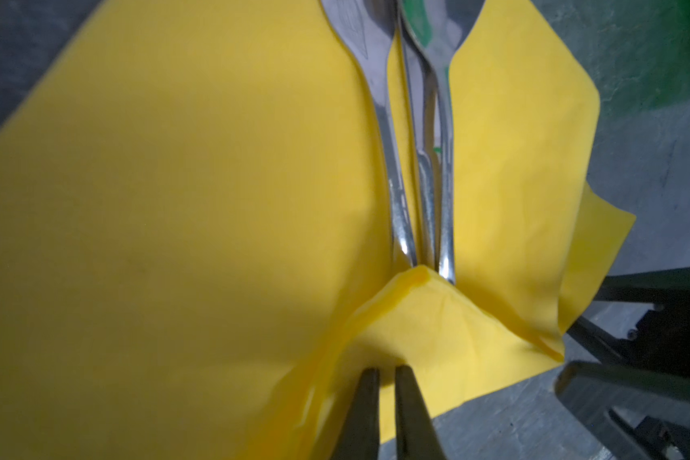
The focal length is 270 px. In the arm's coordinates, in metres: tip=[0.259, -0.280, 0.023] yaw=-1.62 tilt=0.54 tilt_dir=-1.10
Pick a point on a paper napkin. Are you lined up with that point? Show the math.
Paper napkin: pixel (178, 201)
Going straight down, the gripper lands at: (367, 369)
Error right in the picture ≈ -0.050 m
Error up in the picture ≈ 0.062 m
Picture right, in the arm's axes = (cos(yaw), sin(yaw)) = (cos(-1.62), sin(-1.62)) = (-0.049, -0.999)
Picture up, in the arm's axes = (-sin(yaw), cos(yaw)) = (0.999, -0.049)
Move = error right × picture right + error up × picture up = -0.050 × (-0.049, -0.999) + 0.062 × (0.999, -0.049) = (0.064, 0.047) m
Target = tip + move = (0.259, -0.280) + (0.064, 0.047) = (0.323, -0.233) m
Length of the move = √(0.064² + 0.047²) = 0.079 m
Lined up (within 0.02 m)? 0.079 ≥ 0.02, so no
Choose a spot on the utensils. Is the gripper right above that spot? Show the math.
Utensils: pixel (377, 91)
Going straight down, the gripper lands at: (367, 369)
Error right in the picture ≈ 0.001 m
Error up in the picture ≈ 0.089 m
Picture right, in the arm's axes = (cos(yaw), sin(yaw)) = (cos(-1.62), sin(-1.62)) = (-0.049, -0.999)
Picture up, in the arm's axes = (-sin(yaw), cos(yaw)) = (0.999, -0.049)
Move = error right × picture right + error up × picture up = 0.001 × (-0.049, -0.999) + 0.089 × (0.999, -0.049) = (0.089, -0.005) m
Target = tip + move = (0.259, -0.280) + (0.089, -0.005) = (0.348, -0.285) m
Length of the move = √(0.089² + (-0.005)²) = 0.089 m
Lined up (within 0.02 m)? 0.089 ≥ 0.02, so no
